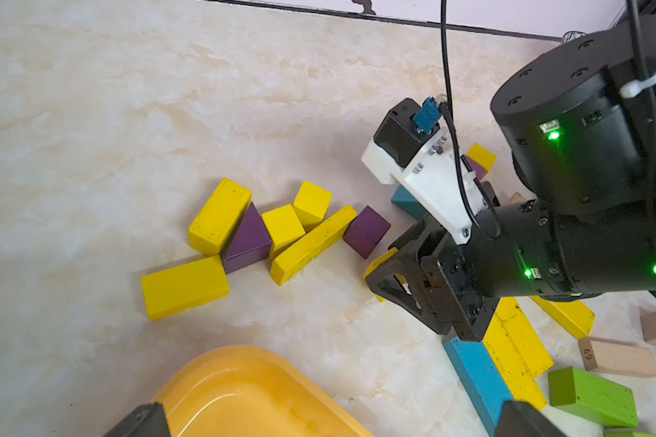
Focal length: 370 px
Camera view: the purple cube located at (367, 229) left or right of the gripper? right
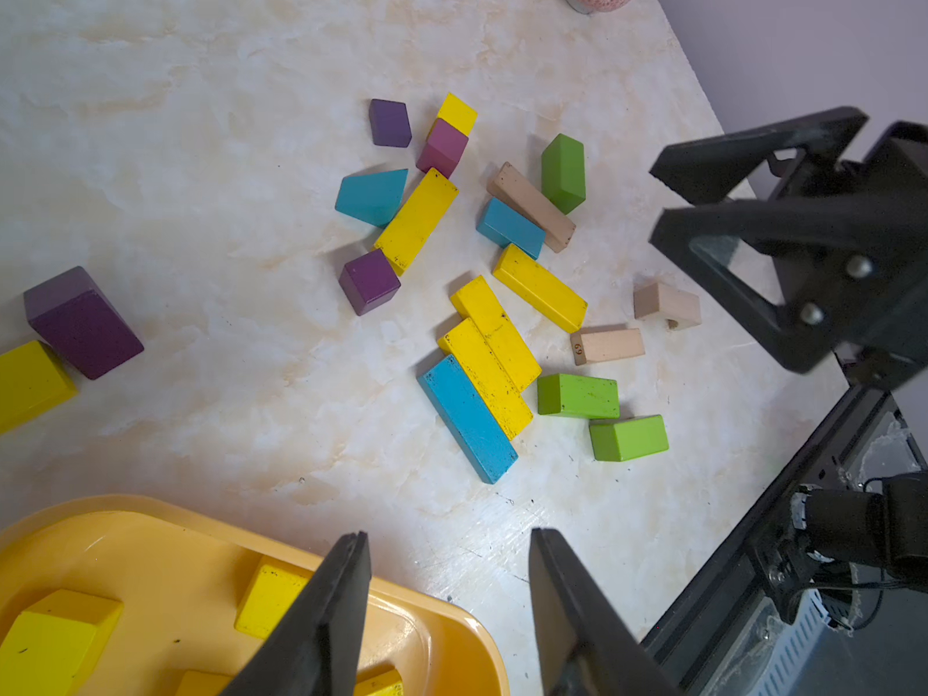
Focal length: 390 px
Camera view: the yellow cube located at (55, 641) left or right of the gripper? left
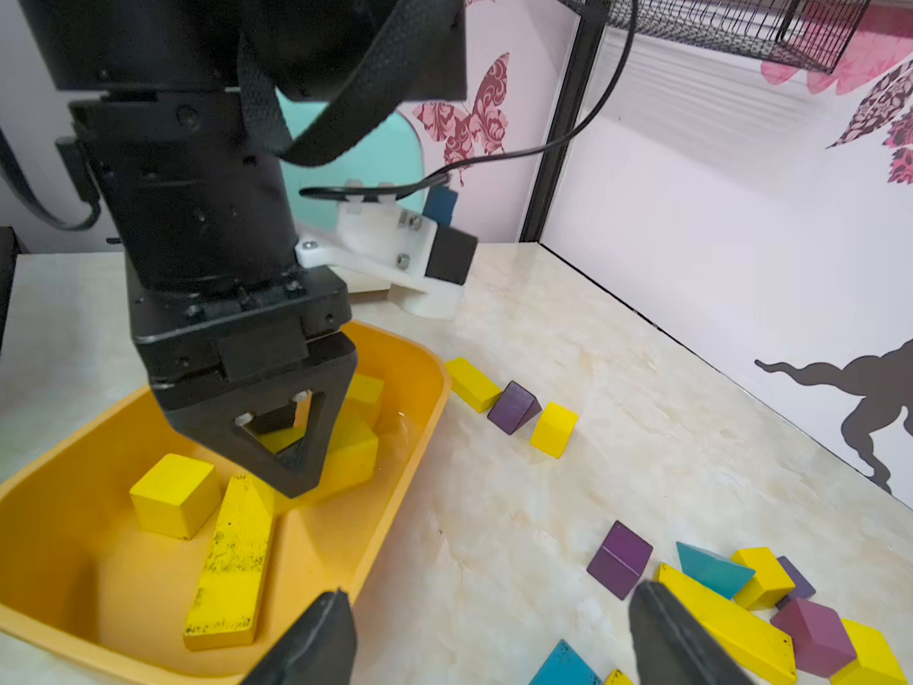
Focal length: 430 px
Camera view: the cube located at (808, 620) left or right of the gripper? right
